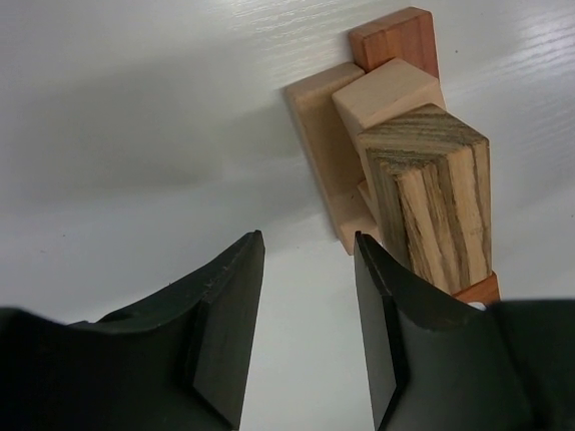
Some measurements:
Question: In the camera view, does sliding the striped upright block located at (x=431, y=200) away from the flat tan bar mean moving it right or left?
Answer: Right

Question: If the robot turned its wrist camera as little as possible so that the striped upright block located at (x=431, y=200) just slipped out of view, would it turn right or left?
Answer: Left

Question: With a dark bar growing down from the image's top, would the flat tan bar stay uncovered longer than the reddish block located at (x=396, y=38)?
Answer: Yes

